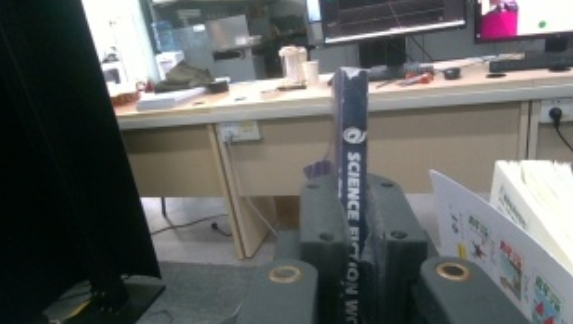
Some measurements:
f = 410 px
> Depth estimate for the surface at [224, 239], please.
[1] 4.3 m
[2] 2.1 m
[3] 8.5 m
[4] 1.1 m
[2]
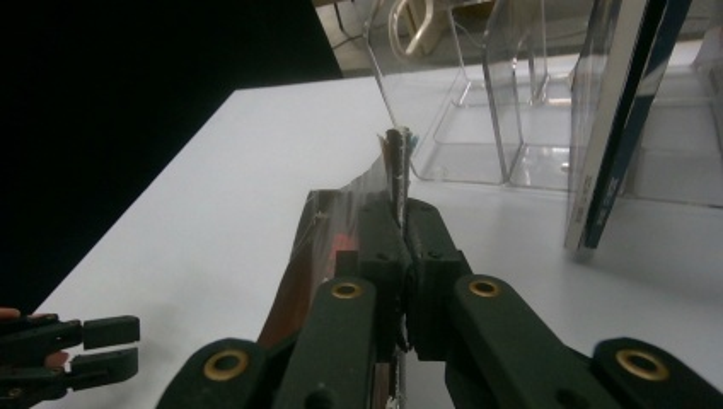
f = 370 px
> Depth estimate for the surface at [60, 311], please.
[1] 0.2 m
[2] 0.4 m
[2]
